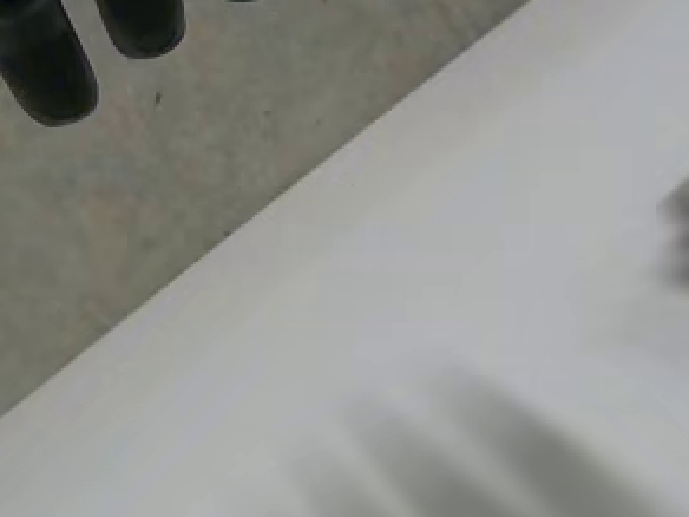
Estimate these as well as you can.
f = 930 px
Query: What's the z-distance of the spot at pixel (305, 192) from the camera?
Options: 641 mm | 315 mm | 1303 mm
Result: 641 mm
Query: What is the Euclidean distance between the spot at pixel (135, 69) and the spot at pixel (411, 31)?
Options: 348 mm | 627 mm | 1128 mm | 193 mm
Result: 193 mm
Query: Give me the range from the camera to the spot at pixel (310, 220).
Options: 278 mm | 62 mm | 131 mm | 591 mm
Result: 591 mm
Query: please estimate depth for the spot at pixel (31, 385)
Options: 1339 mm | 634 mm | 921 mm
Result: 634 mm
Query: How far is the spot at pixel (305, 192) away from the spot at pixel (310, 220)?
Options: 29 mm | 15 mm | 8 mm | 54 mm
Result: 54 mm
